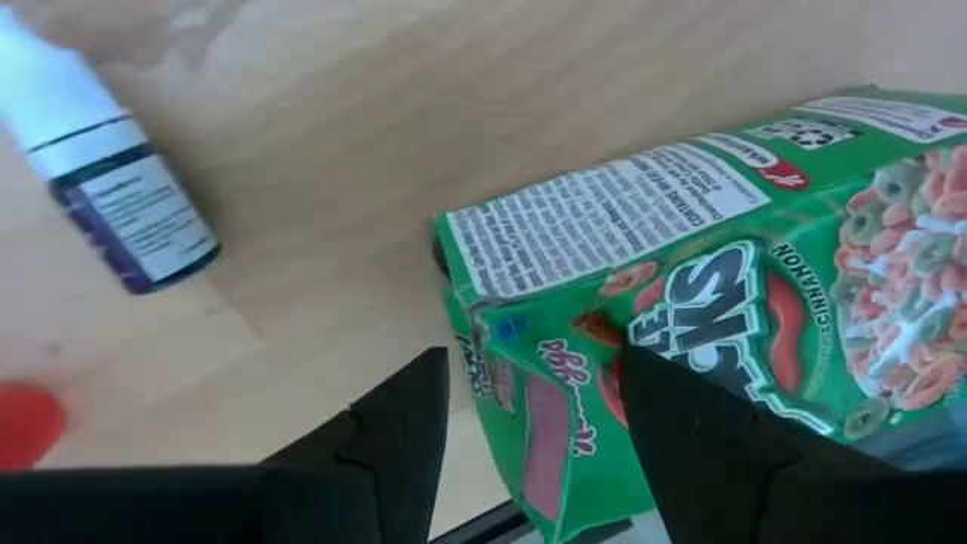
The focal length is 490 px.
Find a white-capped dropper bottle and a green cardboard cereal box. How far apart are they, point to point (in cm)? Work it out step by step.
White-capped dropper bottle: at (82, 141), depth ~ 8.0 cm
Green cardboard cereal box: at (750, 250), depth ~ 8.6 cm
Gap across the image ~ 11.4 cm
Depth gap = 8.6 - 8.0 = 0.6 cm
Straight-line distance = sqrt(gap across the image**2 + depth gap**2) = sqrt(11.4**2 + 0.6**2) = 11.4 cm
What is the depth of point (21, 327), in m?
0.105
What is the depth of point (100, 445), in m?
0.121
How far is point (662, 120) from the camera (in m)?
0.116
